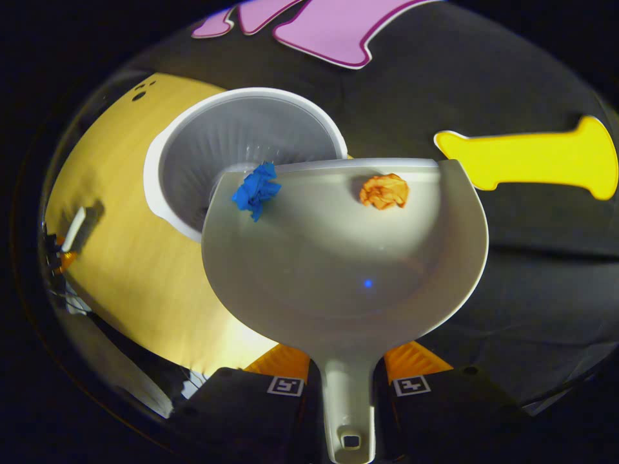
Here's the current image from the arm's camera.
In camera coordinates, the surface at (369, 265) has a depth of 0.148 meters.
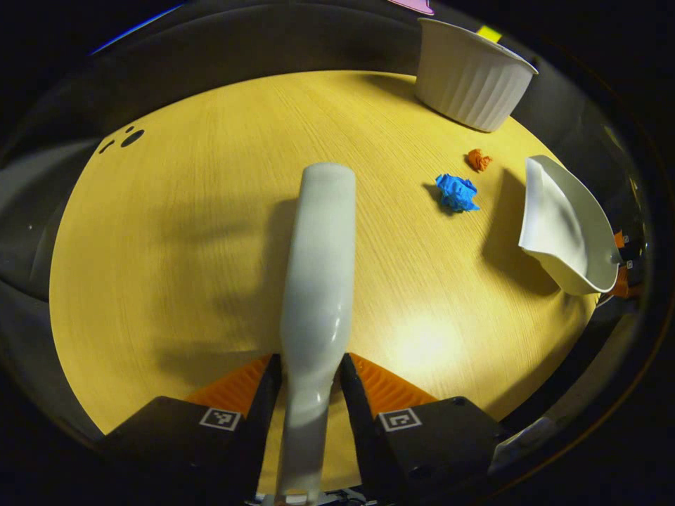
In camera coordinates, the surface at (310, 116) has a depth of 0.228 meters.
